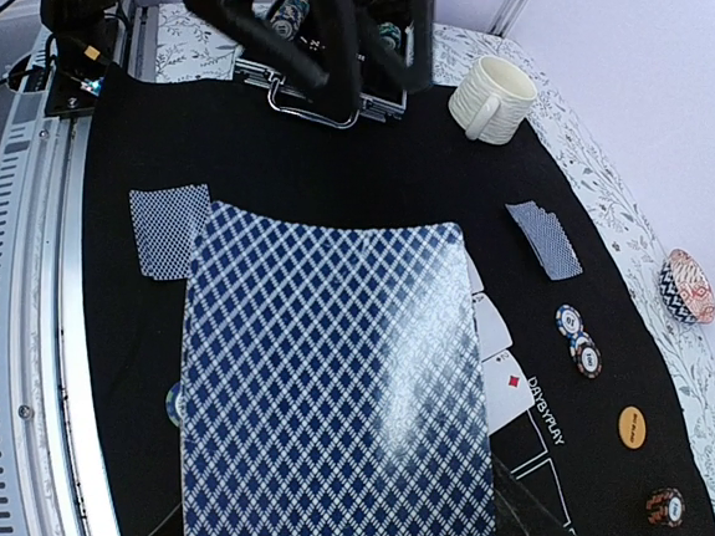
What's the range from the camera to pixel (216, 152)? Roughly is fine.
~39 centimeters
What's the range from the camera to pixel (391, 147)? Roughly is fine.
~46 centimeters
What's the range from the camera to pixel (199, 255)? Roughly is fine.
~8 centimeters
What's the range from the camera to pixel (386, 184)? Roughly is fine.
~43 centimeters
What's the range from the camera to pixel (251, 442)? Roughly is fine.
~6 centimeters
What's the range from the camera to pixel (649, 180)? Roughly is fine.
~58 centimeters
